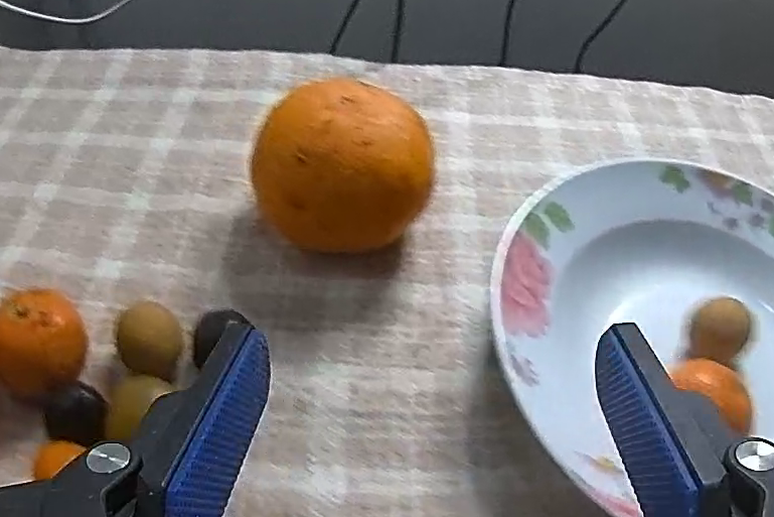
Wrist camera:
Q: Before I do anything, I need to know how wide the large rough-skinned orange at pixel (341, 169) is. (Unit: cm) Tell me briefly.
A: roughly 6.7 centimeters
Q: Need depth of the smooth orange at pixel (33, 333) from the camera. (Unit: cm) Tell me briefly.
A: Approximately 16.4 centimeters.
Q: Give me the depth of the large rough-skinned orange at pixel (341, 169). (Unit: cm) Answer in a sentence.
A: It's about 21.2 centimeters away.
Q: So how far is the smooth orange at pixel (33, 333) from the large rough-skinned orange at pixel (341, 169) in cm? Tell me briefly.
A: Straight line: 12.0 centimeters.
